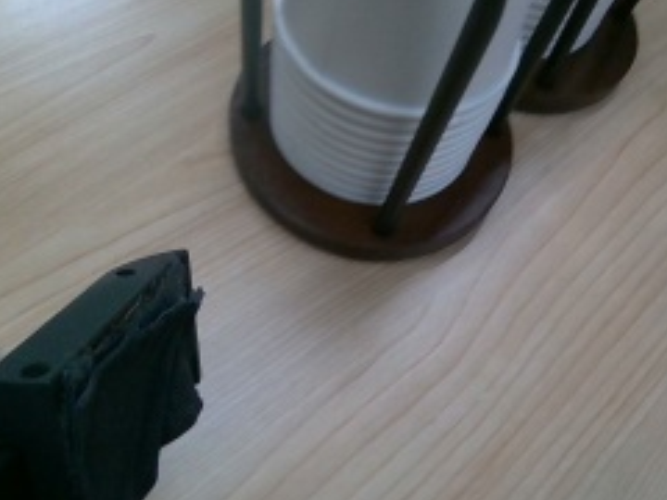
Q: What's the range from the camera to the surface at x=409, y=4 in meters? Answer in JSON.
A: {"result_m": 0.142}
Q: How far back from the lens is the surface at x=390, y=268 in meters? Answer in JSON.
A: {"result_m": 0.213}
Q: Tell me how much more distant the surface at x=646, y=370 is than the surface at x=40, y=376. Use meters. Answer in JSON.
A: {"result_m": 0.138}
